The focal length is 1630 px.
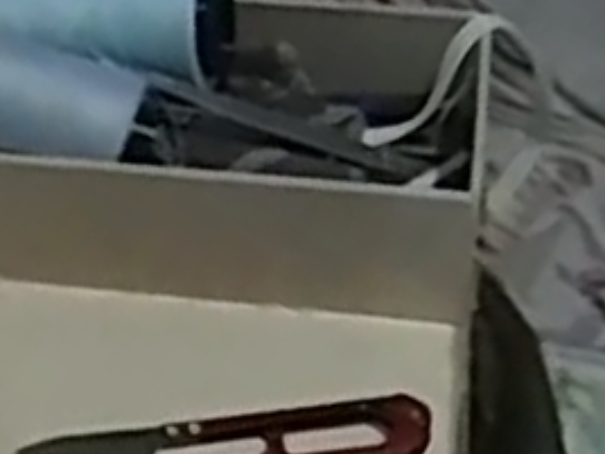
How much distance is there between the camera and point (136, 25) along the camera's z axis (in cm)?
54.7

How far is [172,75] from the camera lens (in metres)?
0.544

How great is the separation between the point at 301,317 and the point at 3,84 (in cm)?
12.2

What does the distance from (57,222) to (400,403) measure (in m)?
0.125

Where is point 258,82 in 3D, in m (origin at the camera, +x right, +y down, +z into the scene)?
(-0.016, -0.051, 0.578)

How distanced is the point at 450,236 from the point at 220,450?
0.330 feet

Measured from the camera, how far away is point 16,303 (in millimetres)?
538

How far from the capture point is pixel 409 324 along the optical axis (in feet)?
1.742

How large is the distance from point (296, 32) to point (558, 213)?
4.383ft

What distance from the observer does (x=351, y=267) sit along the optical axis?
0.524m

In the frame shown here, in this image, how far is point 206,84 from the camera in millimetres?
554

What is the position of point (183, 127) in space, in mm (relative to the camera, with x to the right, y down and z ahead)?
(-40, -34, 550)

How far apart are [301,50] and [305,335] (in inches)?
4.60

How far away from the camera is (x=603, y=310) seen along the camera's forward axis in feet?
6.016

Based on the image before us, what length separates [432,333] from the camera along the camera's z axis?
1.733ft

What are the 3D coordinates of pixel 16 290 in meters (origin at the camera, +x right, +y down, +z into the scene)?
(-0.095, 0.021, 0.537)

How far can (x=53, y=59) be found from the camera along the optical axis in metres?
0.521

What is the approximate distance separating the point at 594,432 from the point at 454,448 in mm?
515
